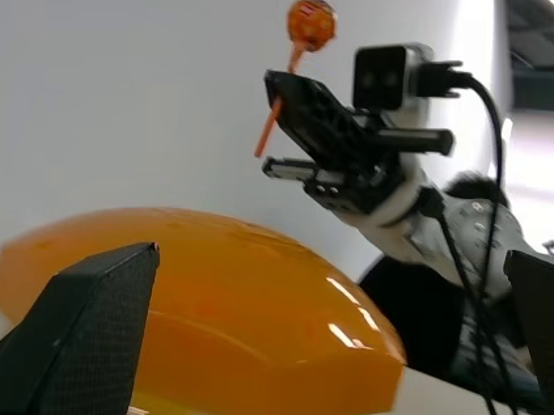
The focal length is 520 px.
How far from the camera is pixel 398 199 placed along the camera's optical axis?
0.324m

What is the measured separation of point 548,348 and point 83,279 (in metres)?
0.076

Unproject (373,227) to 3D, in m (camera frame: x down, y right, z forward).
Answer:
(0.014, 0.064, 0.343)

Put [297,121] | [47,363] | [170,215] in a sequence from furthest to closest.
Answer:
[297,121] > [170,215] > [47,363]

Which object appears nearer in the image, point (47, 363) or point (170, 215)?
point (47, 363)

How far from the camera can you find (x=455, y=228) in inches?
14.10

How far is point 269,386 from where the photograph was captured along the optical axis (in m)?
0.129

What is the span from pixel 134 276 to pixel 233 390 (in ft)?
0.172

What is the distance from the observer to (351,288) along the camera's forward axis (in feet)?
0.589

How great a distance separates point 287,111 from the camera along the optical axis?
0.288 metres

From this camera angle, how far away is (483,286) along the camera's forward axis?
347 mm

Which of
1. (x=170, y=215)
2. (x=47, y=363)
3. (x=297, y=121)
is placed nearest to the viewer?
(x=47, y=363)

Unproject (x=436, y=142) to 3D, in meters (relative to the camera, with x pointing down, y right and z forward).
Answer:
(-0.036, 0.088, 0.285)

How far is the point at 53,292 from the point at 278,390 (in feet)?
0.245

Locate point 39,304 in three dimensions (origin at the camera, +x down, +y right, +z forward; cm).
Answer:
(1.3, -3.2, 6.9)

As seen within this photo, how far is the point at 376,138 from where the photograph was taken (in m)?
0.305

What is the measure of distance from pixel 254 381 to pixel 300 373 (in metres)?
0.013

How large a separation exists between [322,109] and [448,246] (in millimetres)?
138

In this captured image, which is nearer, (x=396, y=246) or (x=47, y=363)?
(x=47, y=363)

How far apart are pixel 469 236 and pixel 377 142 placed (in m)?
0.109

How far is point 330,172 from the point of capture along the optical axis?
0.319m

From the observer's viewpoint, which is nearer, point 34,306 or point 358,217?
point 34,306

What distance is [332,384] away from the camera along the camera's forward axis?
140 millimetres
